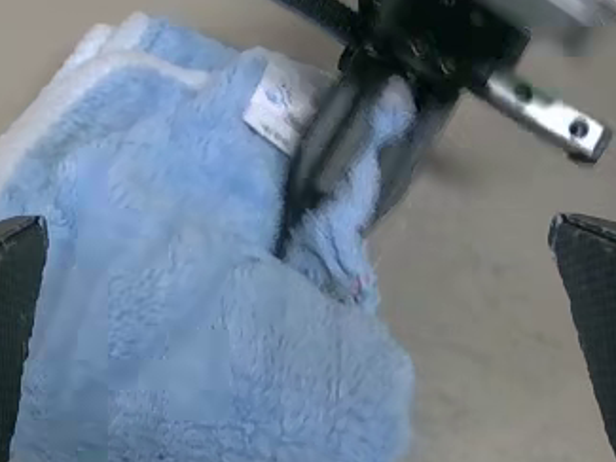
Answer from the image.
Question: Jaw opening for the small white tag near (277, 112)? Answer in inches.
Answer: About 0.7 in across.

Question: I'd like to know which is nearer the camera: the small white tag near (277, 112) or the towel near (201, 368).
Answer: That would be the towel.

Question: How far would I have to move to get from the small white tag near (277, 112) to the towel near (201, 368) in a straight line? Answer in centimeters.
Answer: Around 8.2 cm.

